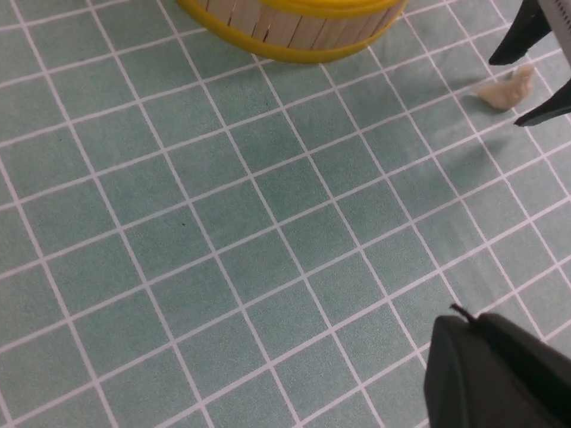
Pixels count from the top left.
[INFO] point <104, 194>–the tablecloth at pixel <210, 226> distance (cm): 7.1
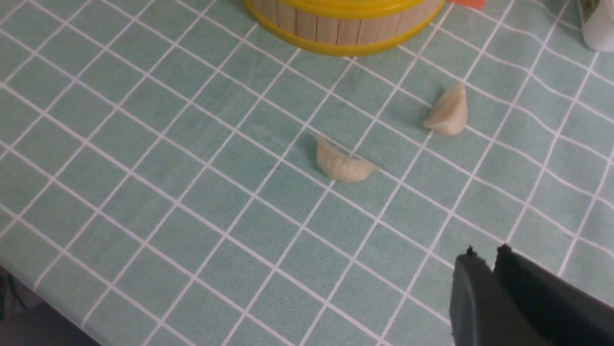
[INFO] point <57, 273>–the basket at pixel <348, 29> distance (cm): 30.7
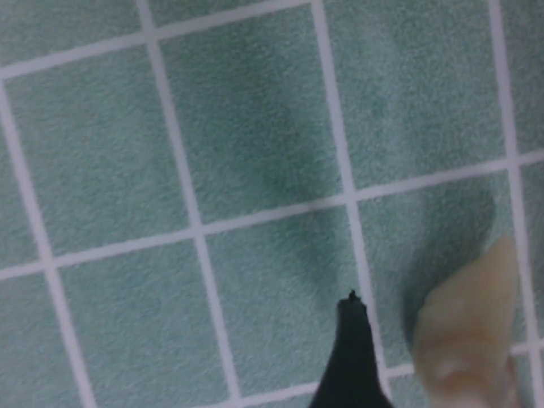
[INFO] point <267, 262>–point <369, 43> distance (cm): 6.0
